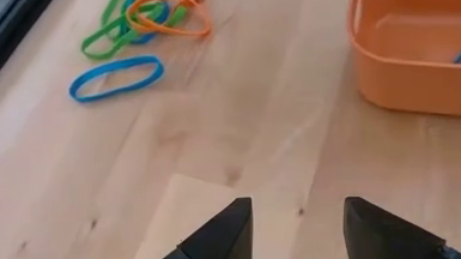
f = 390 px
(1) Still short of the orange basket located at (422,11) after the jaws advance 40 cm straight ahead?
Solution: No.
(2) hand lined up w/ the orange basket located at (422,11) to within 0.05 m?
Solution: No.
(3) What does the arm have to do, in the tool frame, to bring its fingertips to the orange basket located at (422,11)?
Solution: 10.4 cm right; 5.7 cm up; 19.9 cm forward.
